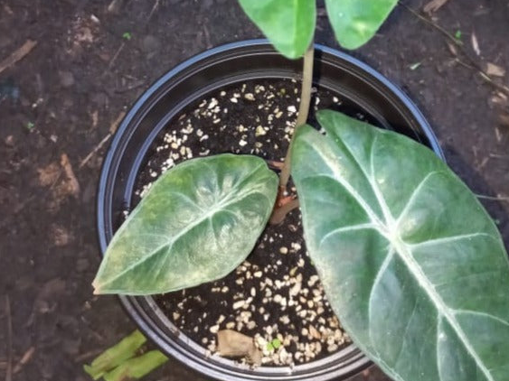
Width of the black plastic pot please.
~16.5cm
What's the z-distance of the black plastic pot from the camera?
~63.0cm
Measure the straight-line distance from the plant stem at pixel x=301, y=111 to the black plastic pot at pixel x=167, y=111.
~11.9cm
